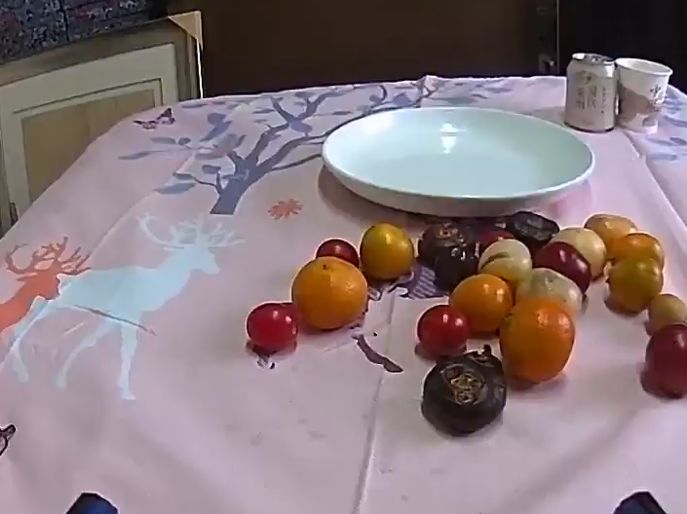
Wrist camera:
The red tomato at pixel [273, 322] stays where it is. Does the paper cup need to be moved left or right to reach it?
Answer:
left
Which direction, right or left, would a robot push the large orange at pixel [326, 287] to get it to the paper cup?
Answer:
right
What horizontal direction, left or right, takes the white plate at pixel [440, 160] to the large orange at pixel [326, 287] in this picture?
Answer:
left
